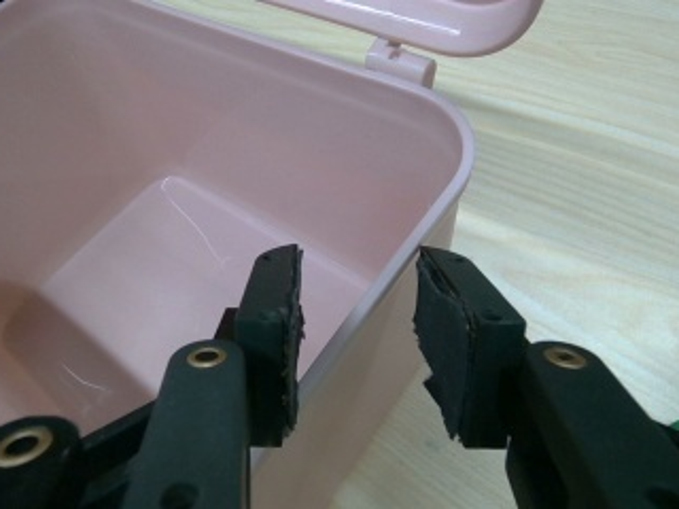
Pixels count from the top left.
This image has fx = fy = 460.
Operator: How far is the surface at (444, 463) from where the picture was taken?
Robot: 19.5 cm.
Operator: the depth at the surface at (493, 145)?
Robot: 28.4 cm.
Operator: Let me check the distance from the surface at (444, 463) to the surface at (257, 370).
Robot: 15.2 cm.
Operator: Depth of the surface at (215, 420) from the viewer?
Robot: 5.6 cm.
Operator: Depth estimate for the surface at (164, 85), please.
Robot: 21.9 cm.
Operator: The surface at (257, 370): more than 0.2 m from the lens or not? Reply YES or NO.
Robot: NO.
